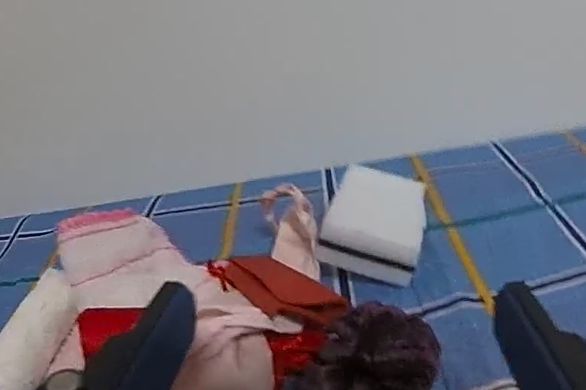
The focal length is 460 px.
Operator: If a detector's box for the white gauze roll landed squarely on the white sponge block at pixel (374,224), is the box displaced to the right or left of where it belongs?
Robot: Right.
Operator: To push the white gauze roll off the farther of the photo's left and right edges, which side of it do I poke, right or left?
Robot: Left.
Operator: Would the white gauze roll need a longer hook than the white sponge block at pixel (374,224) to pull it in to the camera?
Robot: No.
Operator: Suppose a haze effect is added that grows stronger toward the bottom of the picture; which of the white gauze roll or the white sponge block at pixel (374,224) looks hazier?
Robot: The white gauze roll.
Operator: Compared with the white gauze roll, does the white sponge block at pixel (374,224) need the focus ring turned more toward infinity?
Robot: Yes.
